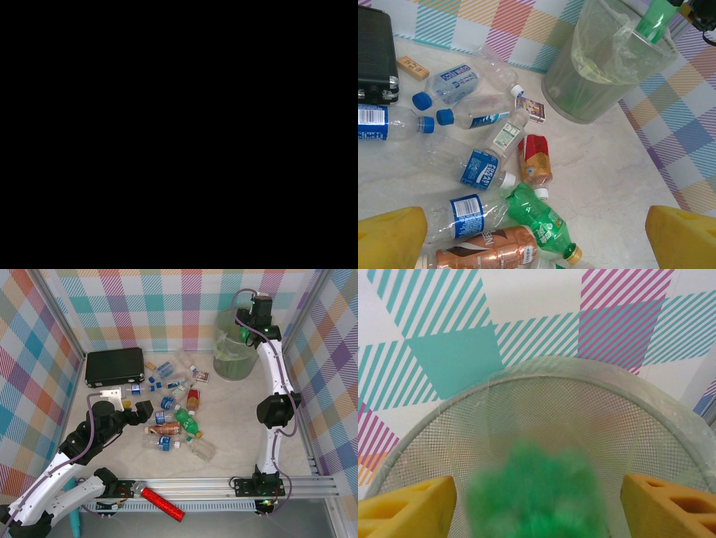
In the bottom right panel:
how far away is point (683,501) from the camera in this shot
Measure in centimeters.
Point (683,501) sits about 7.0 centimeters away.

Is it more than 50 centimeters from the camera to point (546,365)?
Nope.

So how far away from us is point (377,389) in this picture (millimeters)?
252 millimeters, roughly.

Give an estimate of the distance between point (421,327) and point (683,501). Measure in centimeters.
23.2 centimeters or so.

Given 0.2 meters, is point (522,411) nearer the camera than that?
Nope.

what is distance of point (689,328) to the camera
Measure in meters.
Looks like 0.254 meters.

